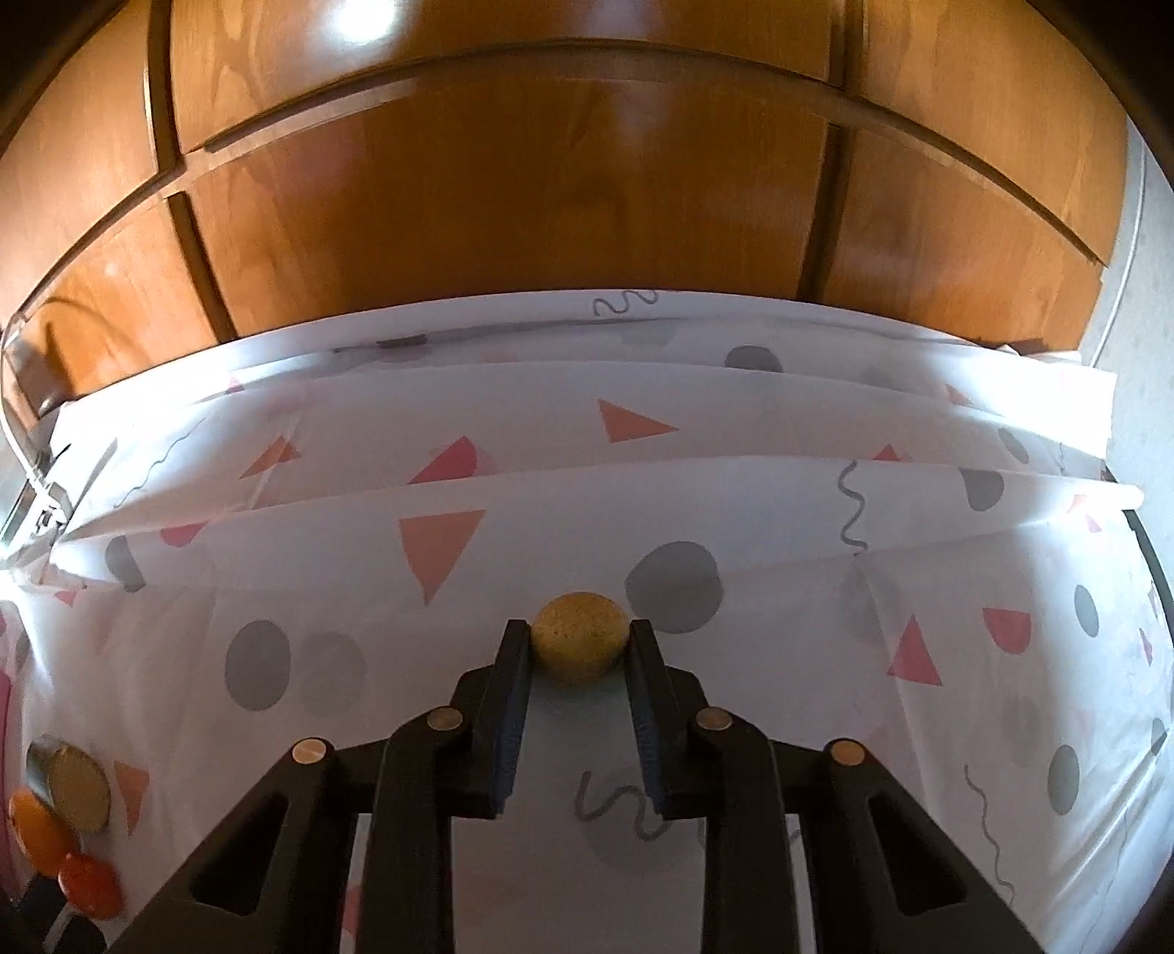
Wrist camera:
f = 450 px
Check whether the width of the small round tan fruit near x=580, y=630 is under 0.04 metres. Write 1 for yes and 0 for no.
1
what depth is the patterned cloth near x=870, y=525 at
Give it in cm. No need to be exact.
13 centimetres
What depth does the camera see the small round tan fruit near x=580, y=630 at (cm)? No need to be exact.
11 centimetres
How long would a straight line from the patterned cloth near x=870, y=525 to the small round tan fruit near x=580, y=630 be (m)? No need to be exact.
0.11 metres
